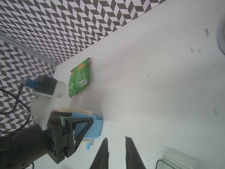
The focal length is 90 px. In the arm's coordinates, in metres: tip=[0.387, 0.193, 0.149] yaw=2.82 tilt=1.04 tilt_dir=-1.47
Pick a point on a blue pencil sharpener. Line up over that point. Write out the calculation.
Blue pencil sharpener: pixel (93, 127)
Spot straight below the gripper: (150, 139)
Offset right in the picture ≈ -0.134 m
Offset up in the picture ≈ 0.025 m
Picture right, in the arm's axes = (cos(yaw), sin(yaw)) = (cos(2.82), sin(2.82)) = (-0.949, 0.316)
Picture up, in the arm's axes = (-sin(yaw), cos(yaw)) = (-0.316, -0.949)
Move = offset right * picture right + offset up * picture up = -0.134 * (-0.949, 0.316) + 0.025 * (-0.316, -0.949) = (0.119, -0.066) m
Target = tip + move = (0.387, 0.193) + (0.119, -0.066) = (0.506, 0.127) m
Length of the move = sqrt(0.119^2 + (-0.066)^2) = 0.136 m
Lined up before the move (within 0.02 m)? 0.136 >= 0.02, so no
